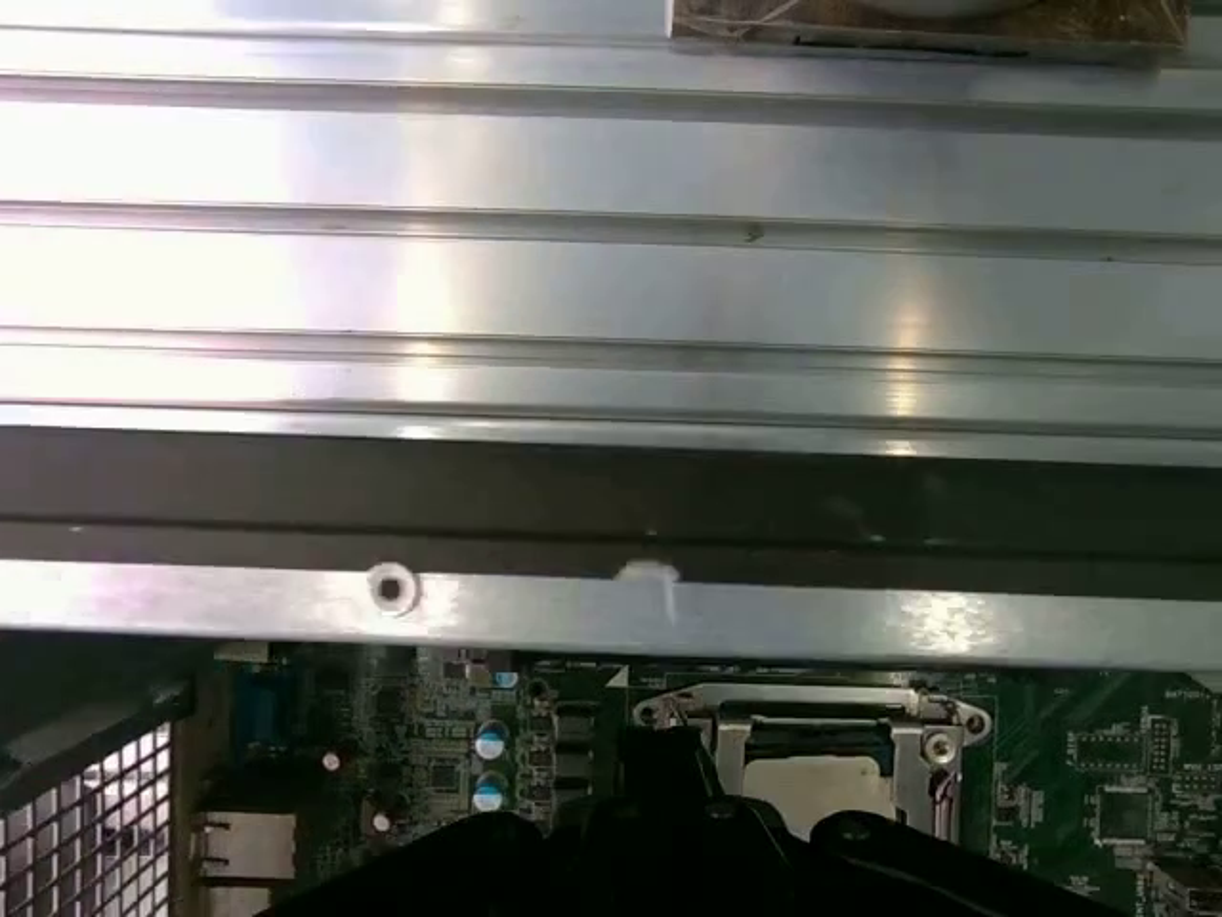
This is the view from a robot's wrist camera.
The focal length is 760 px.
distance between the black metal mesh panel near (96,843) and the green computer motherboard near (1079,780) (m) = 0.251
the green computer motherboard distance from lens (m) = 0.217
